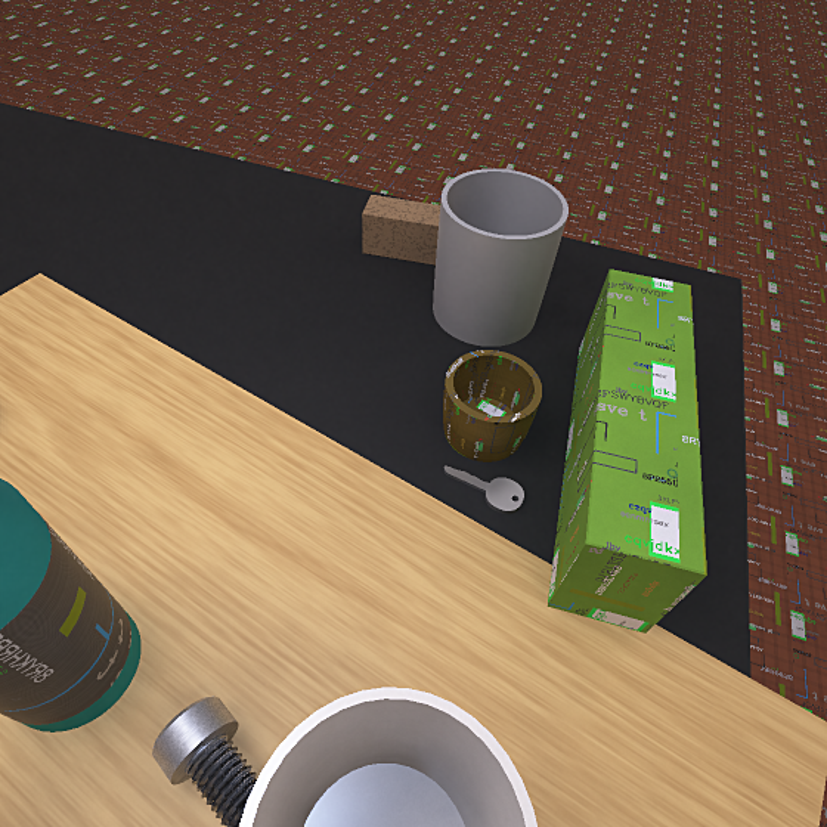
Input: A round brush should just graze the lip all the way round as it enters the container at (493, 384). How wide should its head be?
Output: ~0.047m
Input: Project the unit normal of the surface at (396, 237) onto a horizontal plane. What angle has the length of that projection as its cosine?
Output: ~0°
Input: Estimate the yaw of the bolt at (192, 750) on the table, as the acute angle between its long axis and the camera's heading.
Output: ~50°
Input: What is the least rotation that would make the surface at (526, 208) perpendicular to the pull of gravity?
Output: ~90°
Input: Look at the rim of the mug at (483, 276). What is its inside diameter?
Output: ~0.074m
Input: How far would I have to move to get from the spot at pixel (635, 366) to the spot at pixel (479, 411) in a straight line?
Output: ~0.101m
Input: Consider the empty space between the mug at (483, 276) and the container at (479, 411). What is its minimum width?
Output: ~0.046m
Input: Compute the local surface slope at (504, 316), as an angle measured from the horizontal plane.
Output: ~88°
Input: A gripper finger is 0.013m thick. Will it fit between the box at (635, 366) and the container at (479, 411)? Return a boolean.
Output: true
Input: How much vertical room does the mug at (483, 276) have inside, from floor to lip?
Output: ~0.088m
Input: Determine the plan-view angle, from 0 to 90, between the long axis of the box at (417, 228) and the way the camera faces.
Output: ~82°
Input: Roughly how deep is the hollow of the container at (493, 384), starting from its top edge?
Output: ~0.037m
